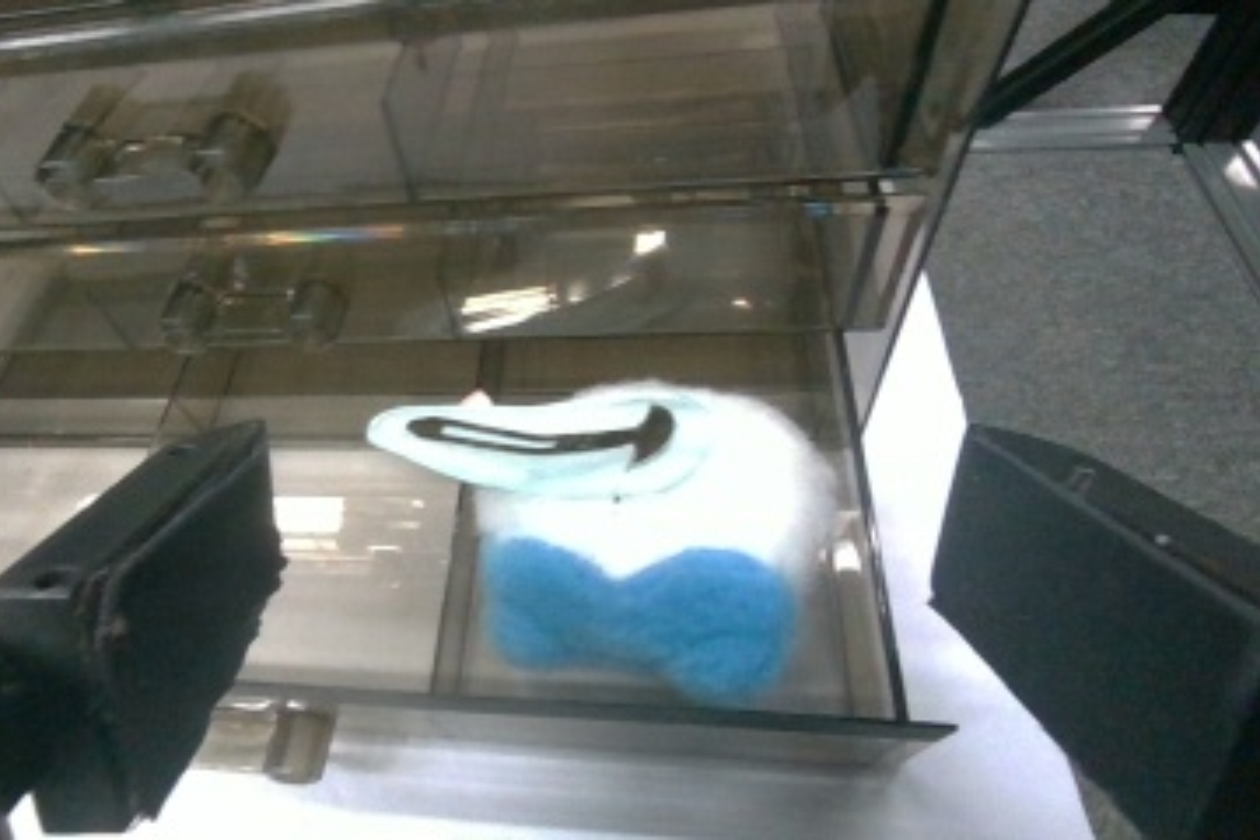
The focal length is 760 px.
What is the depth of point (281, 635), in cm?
16.0
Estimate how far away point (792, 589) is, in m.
0.121
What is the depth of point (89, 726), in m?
0.062
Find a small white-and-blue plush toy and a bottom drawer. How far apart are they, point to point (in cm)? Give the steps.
Small white-and-blue plush toy: pixel (656, 481), depth ≈ 12.6 cm
Bottom drawer: pixel (376, 659), depth ≈ 15.4 cm
Gap in the image plane ≈ 6.5 cm
Depth gap = 15.4 - 12.6 = 2.8 cm
Total distance = sqrt(gap in the image plane^2 + depth gap^2) = sqrt(6.5^2 + 2.8^2) = 7.1 cm
